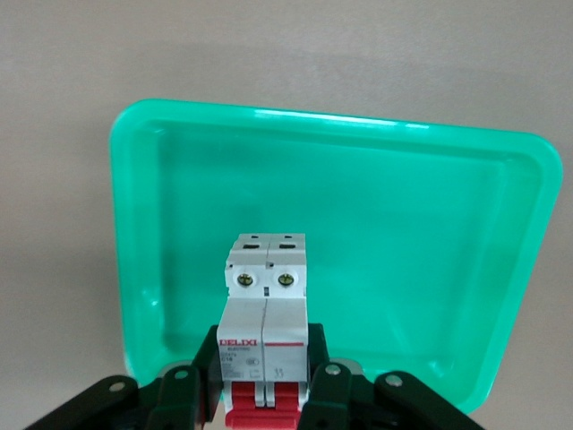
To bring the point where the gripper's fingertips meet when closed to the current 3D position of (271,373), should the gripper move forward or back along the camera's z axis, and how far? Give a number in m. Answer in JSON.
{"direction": "back", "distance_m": 0.027}

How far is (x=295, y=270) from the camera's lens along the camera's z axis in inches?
5.90

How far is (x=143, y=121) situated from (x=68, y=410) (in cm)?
20.2

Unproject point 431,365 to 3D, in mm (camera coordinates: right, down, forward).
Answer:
(140, 146, 339)

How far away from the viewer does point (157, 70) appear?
10.31 inches

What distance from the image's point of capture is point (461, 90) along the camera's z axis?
26.2 centimetres

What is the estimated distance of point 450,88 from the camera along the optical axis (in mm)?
261

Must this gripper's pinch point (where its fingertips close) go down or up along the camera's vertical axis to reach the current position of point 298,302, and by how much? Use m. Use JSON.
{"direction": "up", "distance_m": 0.022}

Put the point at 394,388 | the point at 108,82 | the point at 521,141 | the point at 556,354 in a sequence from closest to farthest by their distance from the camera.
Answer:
the point at 394,388
the point at 521,141
the point at 108,82
the point at 556,354

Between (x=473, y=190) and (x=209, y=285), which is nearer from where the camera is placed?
(x=473, y=190)

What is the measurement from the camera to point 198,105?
0.241 metres

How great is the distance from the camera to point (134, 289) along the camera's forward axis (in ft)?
0.960

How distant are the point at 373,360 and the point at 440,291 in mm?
94

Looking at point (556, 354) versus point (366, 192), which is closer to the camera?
point (366, 192)

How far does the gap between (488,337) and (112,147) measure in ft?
1.118

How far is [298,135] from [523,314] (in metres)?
0.267

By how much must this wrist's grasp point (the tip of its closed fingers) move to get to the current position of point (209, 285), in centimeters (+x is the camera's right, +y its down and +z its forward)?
(-6.1, 0.3, 15.4)

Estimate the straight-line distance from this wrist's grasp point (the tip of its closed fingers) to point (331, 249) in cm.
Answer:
15.0

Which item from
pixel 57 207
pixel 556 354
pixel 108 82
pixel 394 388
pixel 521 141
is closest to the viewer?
pixel 394 388

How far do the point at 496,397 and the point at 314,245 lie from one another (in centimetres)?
25.3

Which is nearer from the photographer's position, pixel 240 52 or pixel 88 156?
pixel 240 52

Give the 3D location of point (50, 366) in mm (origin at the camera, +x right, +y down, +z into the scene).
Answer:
(-245, 154, 352)

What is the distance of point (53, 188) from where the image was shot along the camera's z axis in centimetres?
29.3

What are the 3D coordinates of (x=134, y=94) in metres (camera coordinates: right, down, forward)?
(-0.120, -0.095, 0.268)

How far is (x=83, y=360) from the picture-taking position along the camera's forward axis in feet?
1.146

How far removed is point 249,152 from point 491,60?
194 mm

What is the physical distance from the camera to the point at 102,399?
10.1 cm
